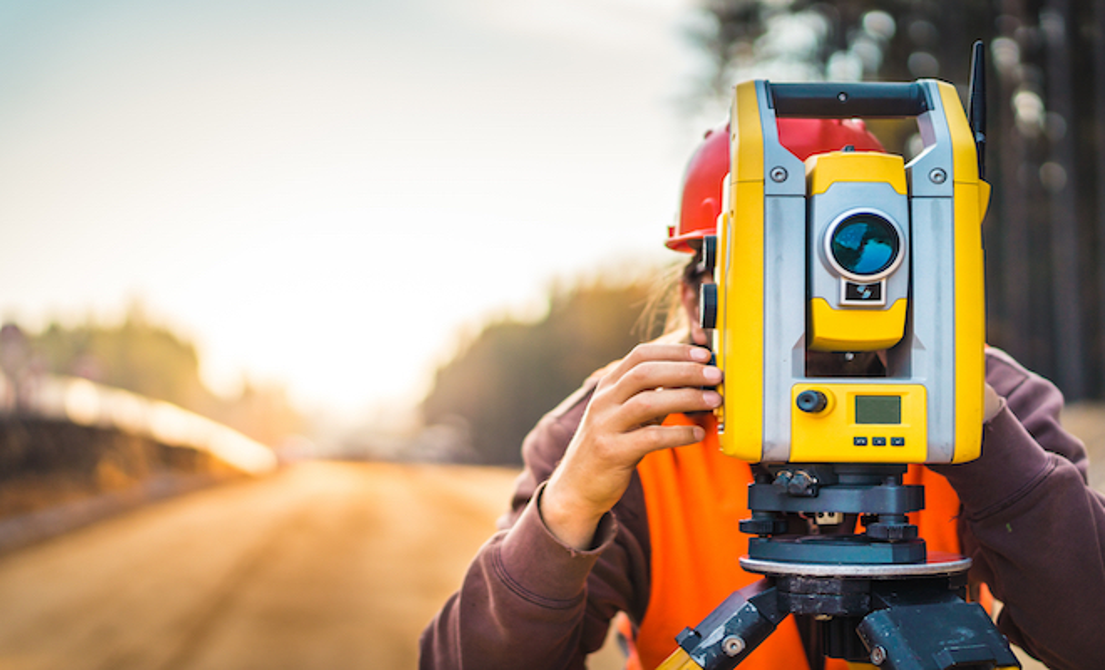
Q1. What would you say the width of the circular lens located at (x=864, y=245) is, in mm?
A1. My estimate is 55 mm.

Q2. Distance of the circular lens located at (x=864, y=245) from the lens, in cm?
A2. About 96.8 cm from the camera.

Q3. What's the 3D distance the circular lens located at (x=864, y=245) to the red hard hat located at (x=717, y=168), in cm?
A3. Looks like 36.2 cm.

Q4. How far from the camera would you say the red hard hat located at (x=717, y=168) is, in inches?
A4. Somewhere near 51.5 in.

